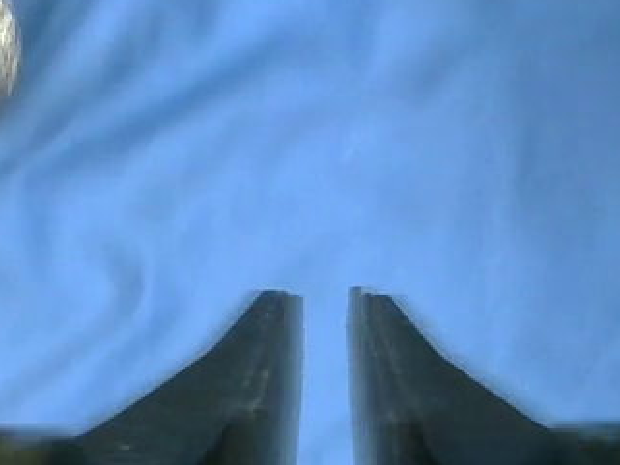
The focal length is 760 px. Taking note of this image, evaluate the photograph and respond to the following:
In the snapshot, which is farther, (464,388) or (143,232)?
(143,232)

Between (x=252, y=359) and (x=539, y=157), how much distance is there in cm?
17.2

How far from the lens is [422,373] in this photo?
3.81 inches

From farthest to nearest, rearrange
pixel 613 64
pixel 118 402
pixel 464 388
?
pixel 118 402
pixel 613 64
pixel 464 388

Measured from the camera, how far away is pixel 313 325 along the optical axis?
29.6cm

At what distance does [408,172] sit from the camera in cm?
25.9

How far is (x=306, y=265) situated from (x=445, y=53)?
0.094 meters

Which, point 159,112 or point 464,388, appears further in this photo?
point 159,112

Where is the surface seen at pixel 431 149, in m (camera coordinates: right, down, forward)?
(0.041, -0.028, 0.253)

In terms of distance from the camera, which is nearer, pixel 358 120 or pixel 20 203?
pixel 358 120

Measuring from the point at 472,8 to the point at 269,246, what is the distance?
11.2 centimetres

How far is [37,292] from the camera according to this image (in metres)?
0.314

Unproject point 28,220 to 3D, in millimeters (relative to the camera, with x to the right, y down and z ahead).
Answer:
(-110, -5, 298)

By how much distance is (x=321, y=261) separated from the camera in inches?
11.09

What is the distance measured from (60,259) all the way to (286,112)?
0.375 feet

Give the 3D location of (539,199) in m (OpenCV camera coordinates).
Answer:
(0.077, -0.011, 0.254)

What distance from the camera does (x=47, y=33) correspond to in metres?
0.260

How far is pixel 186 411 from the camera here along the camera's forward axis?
8.5cm

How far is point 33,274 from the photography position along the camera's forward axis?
1.016 feet

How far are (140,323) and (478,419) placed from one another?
0.809 feet

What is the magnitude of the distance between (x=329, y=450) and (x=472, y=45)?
180mm

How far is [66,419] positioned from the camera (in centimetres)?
34.5

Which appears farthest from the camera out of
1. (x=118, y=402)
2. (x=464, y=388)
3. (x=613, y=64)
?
(x=118, y=402)
